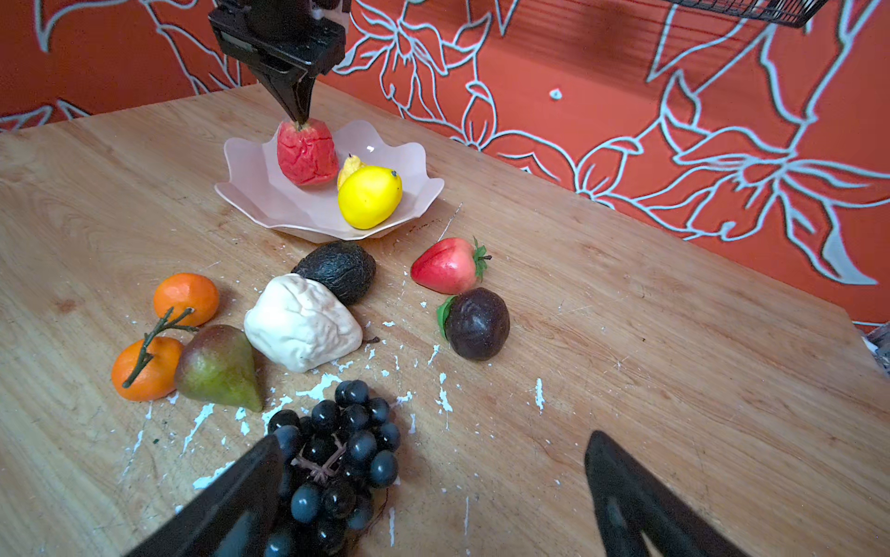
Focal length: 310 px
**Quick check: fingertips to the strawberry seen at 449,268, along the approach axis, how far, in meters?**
About 0.231 meters

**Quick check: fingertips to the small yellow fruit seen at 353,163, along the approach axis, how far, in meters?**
About 0.352 meters

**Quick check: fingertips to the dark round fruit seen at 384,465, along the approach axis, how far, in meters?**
About 0.056 meters

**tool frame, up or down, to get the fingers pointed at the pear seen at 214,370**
Down

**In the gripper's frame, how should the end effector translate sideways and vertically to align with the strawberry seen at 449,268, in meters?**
0.012 meters right, 0.054 meters down

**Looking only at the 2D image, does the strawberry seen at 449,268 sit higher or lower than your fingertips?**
Higher

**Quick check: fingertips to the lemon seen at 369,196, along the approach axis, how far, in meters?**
About 0.295 meters

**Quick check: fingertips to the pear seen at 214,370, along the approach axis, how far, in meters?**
About 0.097 meters

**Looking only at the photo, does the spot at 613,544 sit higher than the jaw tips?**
No

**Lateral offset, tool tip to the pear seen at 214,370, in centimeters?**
15.1 centimeters left

